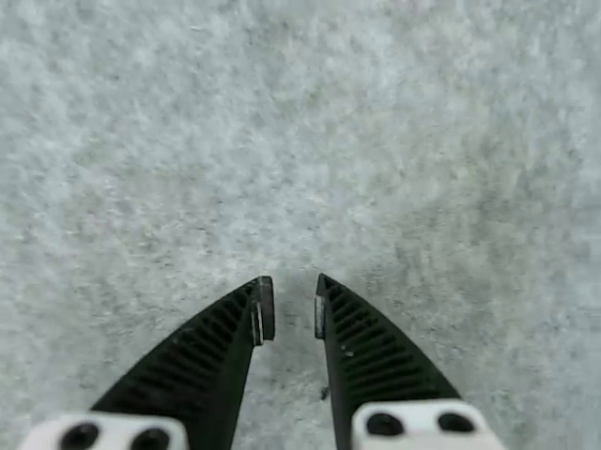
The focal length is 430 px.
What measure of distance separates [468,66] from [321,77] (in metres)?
0.045

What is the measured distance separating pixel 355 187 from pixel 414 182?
0.064ft

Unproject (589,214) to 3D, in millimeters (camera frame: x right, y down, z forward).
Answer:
(102, -2, 147)

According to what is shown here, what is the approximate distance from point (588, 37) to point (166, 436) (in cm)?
16.0

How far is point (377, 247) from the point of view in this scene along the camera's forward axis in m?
0.145

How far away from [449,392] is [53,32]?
5.48 inches

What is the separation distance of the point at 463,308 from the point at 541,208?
4.3 centimetres

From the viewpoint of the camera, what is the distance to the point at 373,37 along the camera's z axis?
0.424ft

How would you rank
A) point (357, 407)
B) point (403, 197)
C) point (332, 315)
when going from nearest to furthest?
point (357, 407) → point (332, 315) → point (403, 197)

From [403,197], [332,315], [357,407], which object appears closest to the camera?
[357,407]

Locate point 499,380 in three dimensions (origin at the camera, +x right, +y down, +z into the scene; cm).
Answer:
(7.8, 5.9, 15.9)

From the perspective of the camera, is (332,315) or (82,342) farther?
(82,342)

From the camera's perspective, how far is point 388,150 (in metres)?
0.137

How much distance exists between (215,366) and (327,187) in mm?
69

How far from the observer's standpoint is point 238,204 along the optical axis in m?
0.139

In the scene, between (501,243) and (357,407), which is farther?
(501,243)

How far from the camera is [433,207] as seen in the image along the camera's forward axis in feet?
0.468

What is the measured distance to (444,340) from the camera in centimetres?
15.5

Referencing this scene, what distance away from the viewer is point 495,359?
15.7 centimetres

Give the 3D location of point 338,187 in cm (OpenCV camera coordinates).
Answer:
(1.6, -1.1, 13.9)

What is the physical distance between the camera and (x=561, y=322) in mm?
155

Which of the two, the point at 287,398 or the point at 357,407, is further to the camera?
the point at 287,398

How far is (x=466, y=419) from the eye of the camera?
75mm
